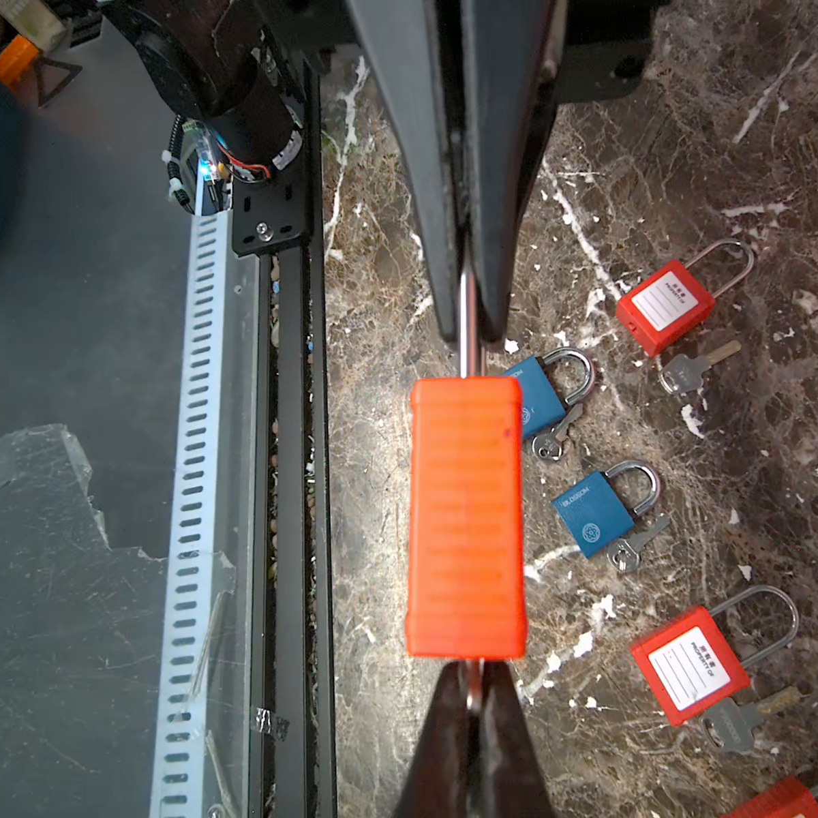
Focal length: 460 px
Calling sorted(objects, key=lambda o: o.y) on pixel coordinates with y pointing down, which is first, the key located at 681,376 or the red padlock located at 690,666? the key
If the goal is to get the blue padlock located at 594,515 nearer the photo's vertical midline, should I tap its left or right side? right
Which half of the photo should I crop off to remove the blue padlock located at 594,515, right or left? right
